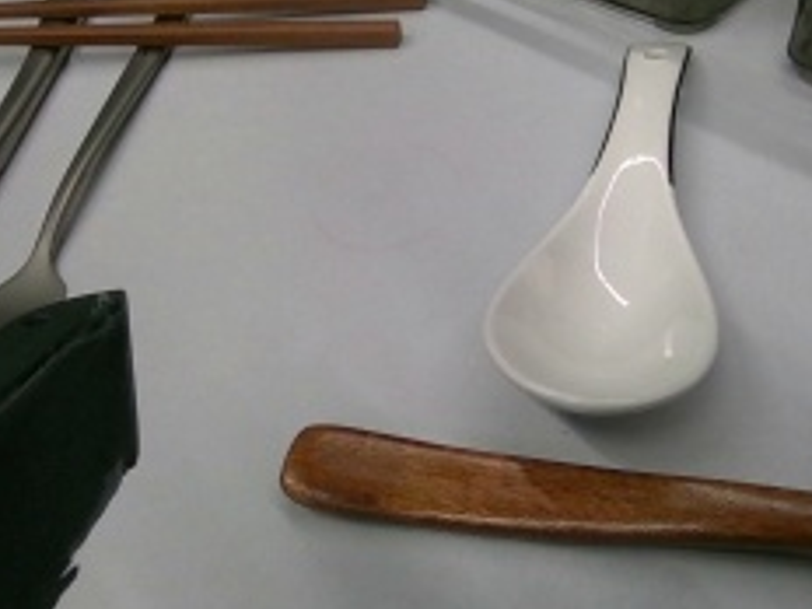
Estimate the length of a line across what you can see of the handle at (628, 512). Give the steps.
Actual span: about 1.1 cm
Endpoints: (625, 541), (634, 475)
Apparent span = sqrt((634 - 625)^2 + (541 - 475)^2) = 67 px
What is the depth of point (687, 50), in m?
0.20
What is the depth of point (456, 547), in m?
0.13
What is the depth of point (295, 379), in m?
0.16
